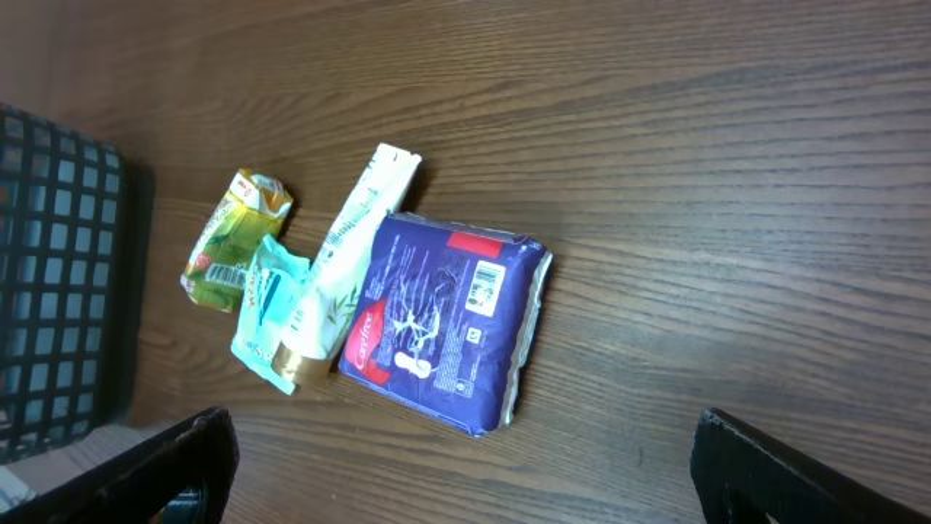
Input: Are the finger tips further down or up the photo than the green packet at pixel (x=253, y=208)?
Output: In the photo, the finger tips appear further down.
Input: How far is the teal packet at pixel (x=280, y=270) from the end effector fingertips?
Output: Something like 376 mm.
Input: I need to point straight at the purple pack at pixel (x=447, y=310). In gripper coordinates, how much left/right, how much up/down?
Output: You'd move 10 mm to the left and 86 mm down.
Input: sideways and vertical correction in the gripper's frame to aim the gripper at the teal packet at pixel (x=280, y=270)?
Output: To center the teal packet at pixel (x=280, y=270) on the tool axis, the gripper moves 168 mm to the left and 116 mm down.
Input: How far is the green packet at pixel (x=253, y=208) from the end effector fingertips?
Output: Something like 394 mm.
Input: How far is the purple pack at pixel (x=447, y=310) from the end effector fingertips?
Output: Something like 212 mm.
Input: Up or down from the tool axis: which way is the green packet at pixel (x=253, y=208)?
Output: You'd move down.
